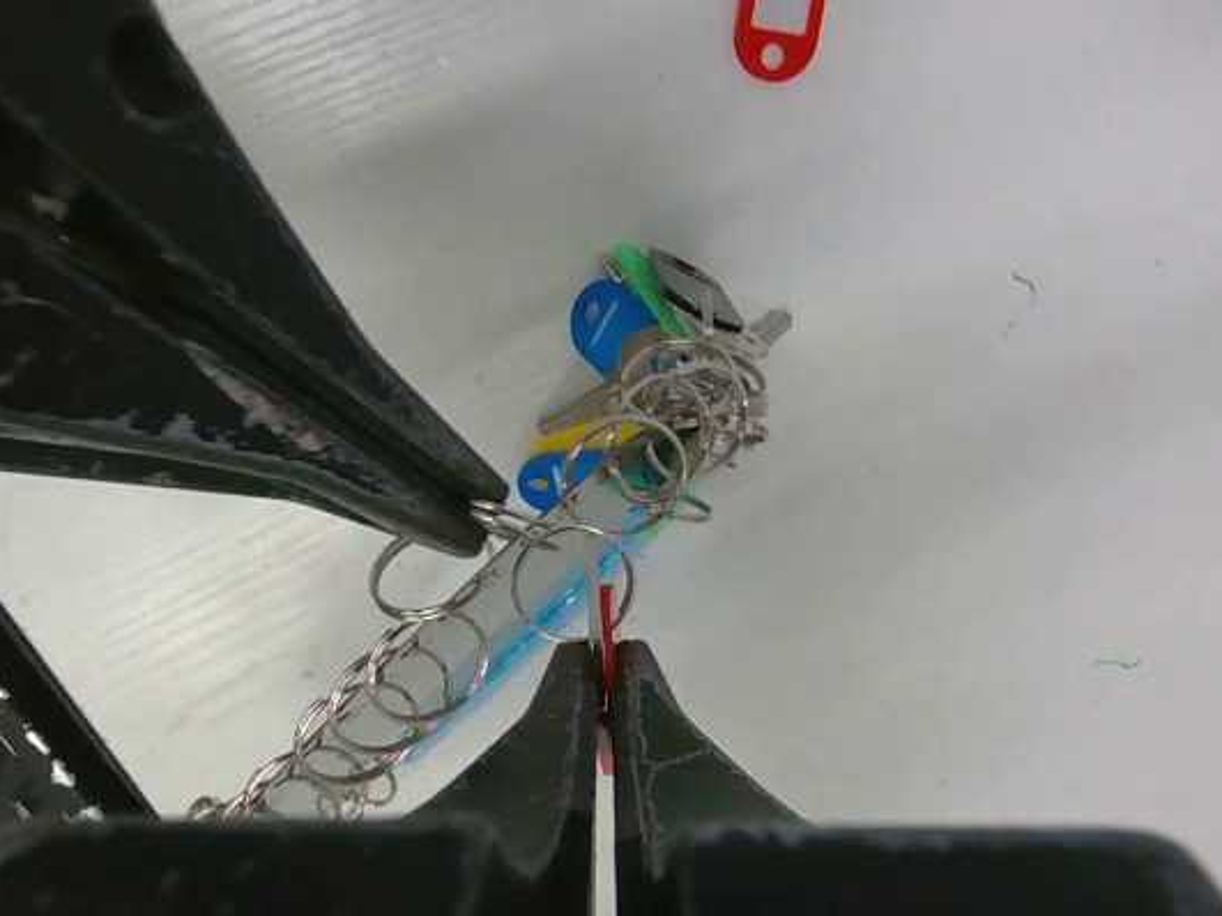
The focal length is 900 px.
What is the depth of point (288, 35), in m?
0.21
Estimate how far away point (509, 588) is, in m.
0.26
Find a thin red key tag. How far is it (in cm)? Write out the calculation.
Position in the image: (776, 33)
Opposite edges: (735, 41), (818, 41)
Span in the image = 818 - 735 = 83 px
Real span: about 2.2 cm
Depth = focal length * real span / span in the image = 900 * 2.2 / 83 = 23.9 cm
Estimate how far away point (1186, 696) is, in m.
0.32
